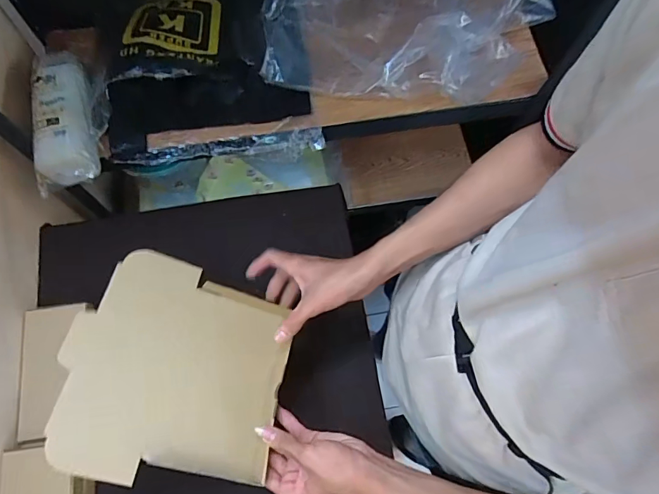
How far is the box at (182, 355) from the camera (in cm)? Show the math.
Edges: (58, 359), (288, 359)
Actual size: about 26.6 cm
Size in the image = 288 - 58 = 230 px
Focal length: about 430 px
Depth = focal length * actual size / size in the image = 430 * 26.6 / 230 = 49.7 cm
